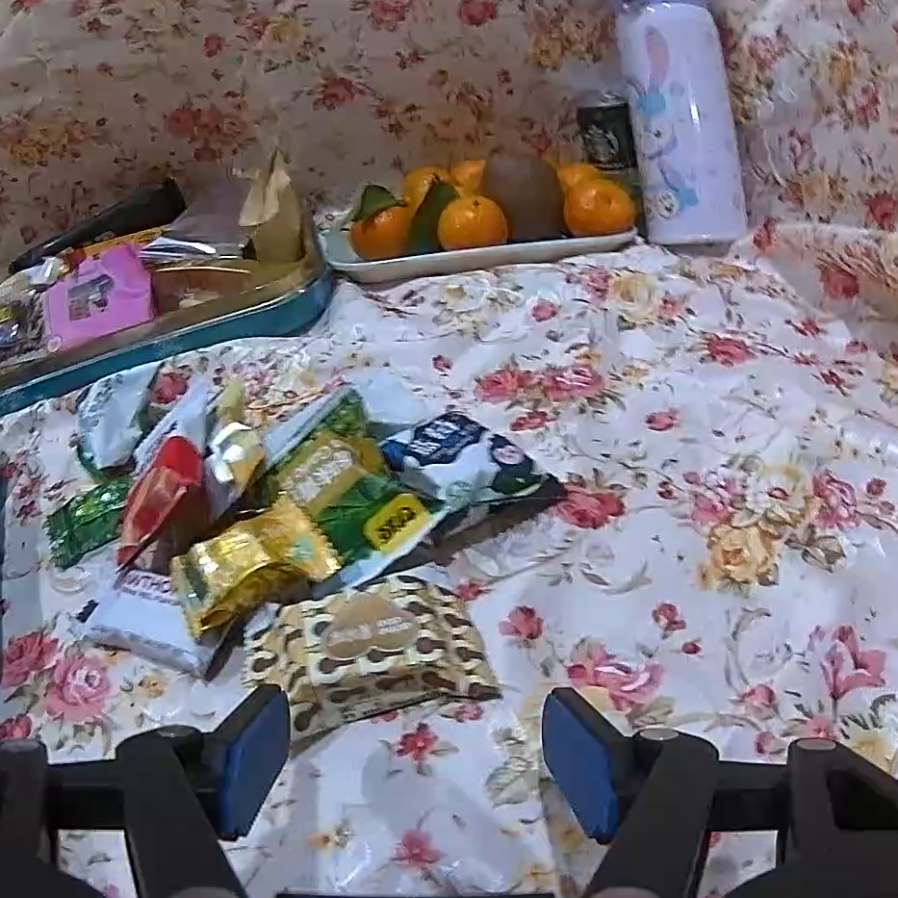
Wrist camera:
If a tool sweeps the kiwi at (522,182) leftward in the camera image, does the kiwi get closer to the gold packet at (265,555)? Format: JSON
Answer: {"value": "yes"}
If both sat the same distance from one lamp, which of the gold packet at (265,555) or the lilac rabbit bottle at (666,34) would cast the smaller shadow? Format: JSON
Answer: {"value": "the gold packet"}
Looking from the camera, on which side of the lilac rabbit bottle at (666,34) would you fail to find the gold packet at (265,555), left or right? Format: JSON
Answer: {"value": "right"}
If the gold packet at (265,555) were moved to exactly where the kiwi is, would it look smaller in the photo? Format: JSON
Answer: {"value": "yes"}
Which side of the kiwi is the midpoint between the lilac rabbit bottle at (666,34) and the kiwi, right or left? Format: JSON
Answer: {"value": "right"}
Moving at the same steady speed straight from the camera, which could the gripper reach first, the lilac rabbit bottle at (666,34) or the gold packet at (265,555)? Format: JSON
Answer: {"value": "the gold packet"}
